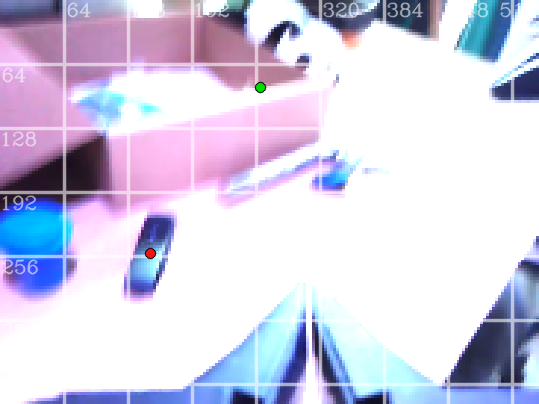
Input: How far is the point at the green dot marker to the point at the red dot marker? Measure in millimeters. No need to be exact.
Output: Estimated: 260 mm.
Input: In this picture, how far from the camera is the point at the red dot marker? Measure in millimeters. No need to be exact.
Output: Roughly 288 mm.
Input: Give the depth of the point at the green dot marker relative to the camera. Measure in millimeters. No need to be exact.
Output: I'd say 493 mm.
